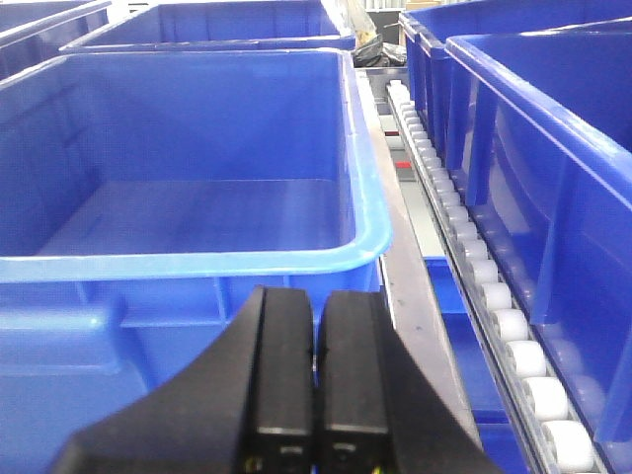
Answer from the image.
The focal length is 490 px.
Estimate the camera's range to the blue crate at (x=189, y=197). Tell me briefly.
Maybe 56.8 cm.

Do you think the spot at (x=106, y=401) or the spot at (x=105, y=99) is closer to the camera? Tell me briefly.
Looks like the spot at (x=106, y=401).

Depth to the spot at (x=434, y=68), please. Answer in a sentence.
The depth is 62.2 cm.

